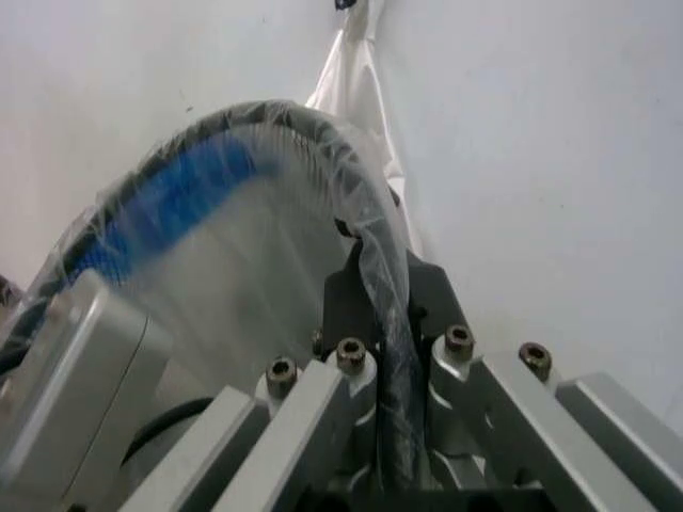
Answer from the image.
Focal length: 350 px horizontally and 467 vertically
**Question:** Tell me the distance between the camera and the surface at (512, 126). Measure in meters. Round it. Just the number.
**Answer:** 0.34

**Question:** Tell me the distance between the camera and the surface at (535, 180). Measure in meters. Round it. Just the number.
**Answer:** 0.34

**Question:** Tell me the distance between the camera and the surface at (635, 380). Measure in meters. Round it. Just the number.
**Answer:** 0.34

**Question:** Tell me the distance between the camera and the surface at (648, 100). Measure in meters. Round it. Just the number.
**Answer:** 0.30

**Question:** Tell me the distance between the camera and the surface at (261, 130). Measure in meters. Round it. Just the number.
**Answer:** 0.15

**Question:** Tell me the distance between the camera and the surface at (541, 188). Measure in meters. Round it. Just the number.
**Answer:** 0.34

